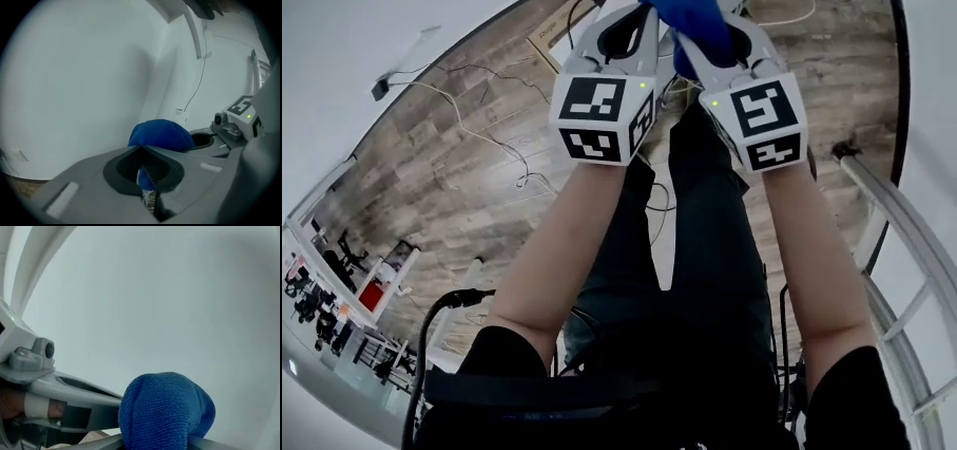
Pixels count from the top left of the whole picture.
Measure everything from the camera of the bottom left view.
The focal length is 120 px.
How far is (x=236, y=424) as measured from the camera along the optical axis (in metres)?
0.249

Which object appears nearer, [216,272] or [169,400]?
[169,400]

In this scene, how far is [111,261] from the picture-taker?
0.442 m

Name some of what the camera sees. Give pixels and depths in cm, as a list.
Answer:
- cloth (159,420): 6.8 cm

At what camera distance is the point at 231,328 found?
0.261 metres

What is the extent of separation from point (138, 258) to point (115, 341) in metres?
0.296

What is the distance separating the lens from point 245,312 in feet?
0.782

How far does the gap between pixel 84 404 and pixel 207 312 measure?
0.316m

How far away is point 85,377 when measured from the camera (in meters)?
0.679

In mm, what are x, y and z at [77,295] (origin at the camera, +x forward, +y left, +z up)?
(599, 300, 216)

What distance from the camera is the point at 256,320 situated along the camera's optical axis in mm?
223

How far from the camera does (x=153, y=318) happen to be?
0.380 m

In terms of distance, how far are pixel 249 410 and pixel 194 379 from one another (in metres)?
0.193

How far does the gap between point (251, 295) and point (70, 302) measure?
2.471ft

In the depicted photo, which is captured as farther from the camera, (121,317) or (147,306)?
(121,317)

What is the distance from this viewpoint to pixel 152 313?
1.248 feet

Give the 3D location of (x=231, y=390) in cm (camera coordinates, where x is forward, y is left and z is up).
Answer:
(26.5, -25.1, -13.2)

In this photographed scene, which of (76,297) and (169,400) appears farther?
(76,297)
